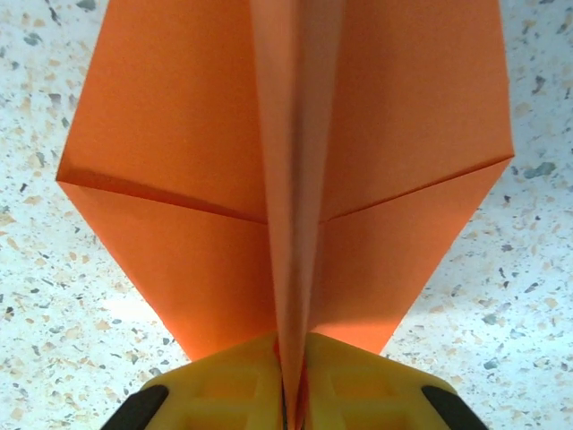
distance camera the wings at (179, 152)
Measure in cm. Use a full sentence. The camera sees the wings at (179, 152) at a depth of 7.7 centimeters.
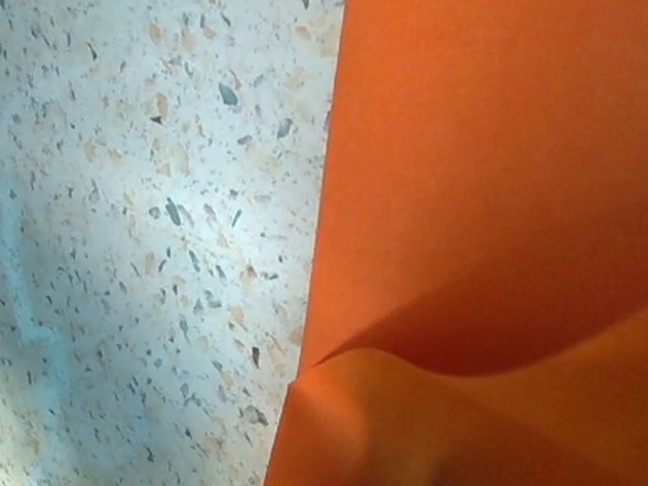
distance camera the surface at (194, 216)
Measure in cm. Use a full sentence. The camera sees the surface at (194, 216) at a depth of 11.4 centimeters.
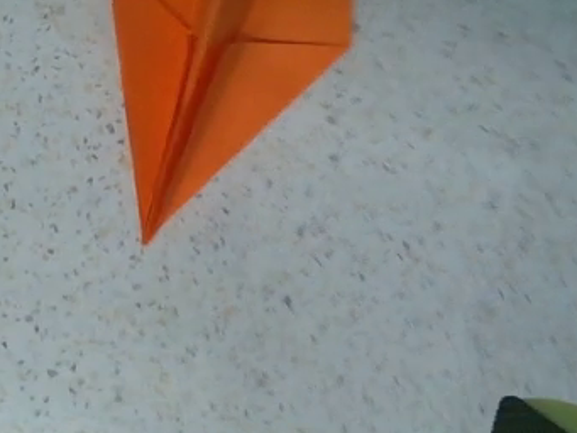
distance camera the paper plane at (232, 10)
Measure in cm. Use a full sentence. The camera sees the paper plane at (232, 10) at a depth of 28.0 centimeters.
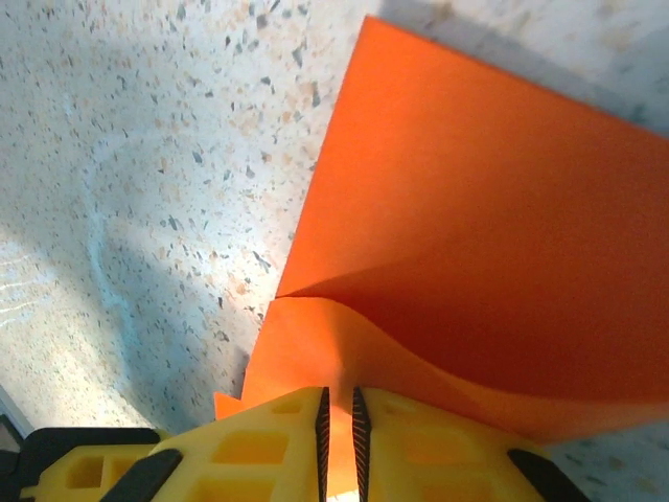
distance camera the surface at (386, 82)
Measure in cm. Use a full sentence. The camera sees the surface at (386, 82) at a depth of 7.0 centimeters.
